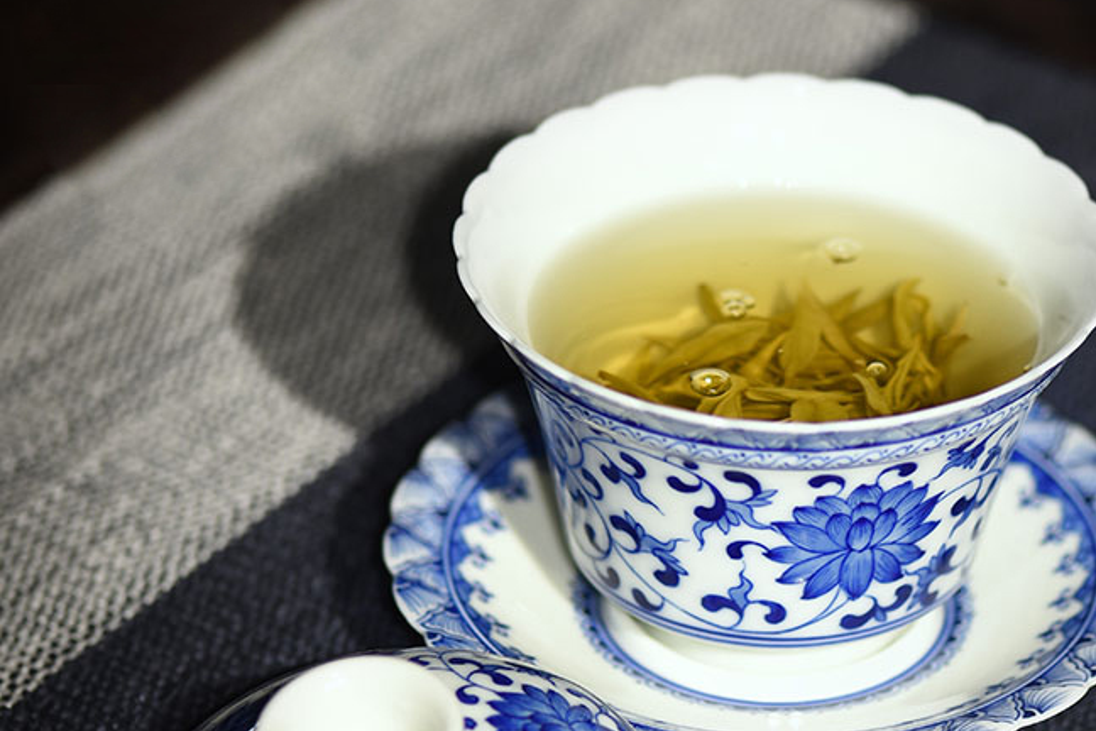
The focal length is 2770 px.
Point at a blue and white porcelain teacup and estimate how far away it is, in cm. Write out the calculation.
Pixel: (778, 481)
Edge pixels: (743, 664), (804, 75)
Apparent span = √((804 - 743)² + (664 - 75)²) = 592 px
Physical span ≈ 9.1 cm
Distance from the camera = focal length · physical span / apparent span = 2770 · 9.1 / 592 = 42.6 cm
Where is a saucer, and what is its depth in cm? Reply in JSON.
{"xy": [783, 706], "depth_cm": 43.1}
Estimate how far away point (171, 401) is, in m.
0.512
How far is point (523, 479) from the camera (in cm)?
47.0
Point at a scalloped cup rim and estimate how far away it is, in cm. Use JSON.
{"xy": [792, 427], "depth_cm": 38.8}
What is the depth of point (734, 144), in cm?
45.7
